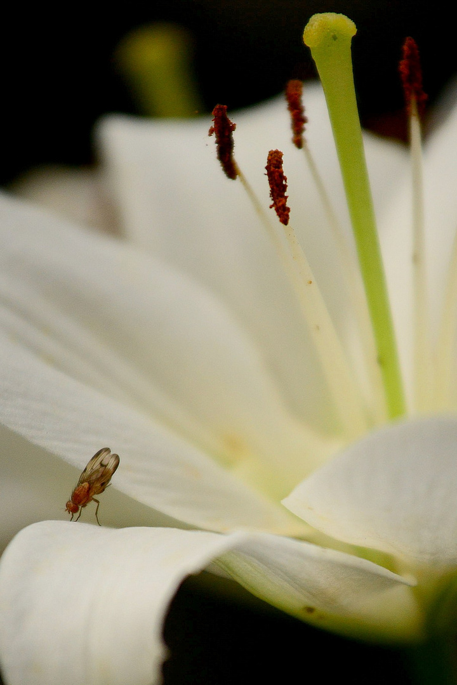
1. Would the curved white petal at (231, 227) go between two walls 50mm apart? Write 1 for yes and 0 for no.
1
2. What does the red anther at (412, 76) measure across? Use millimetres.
3mm.
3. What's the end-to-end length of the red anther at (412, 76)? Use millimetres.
10mm.
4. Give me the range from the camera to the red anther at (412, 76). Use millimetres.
173mm.
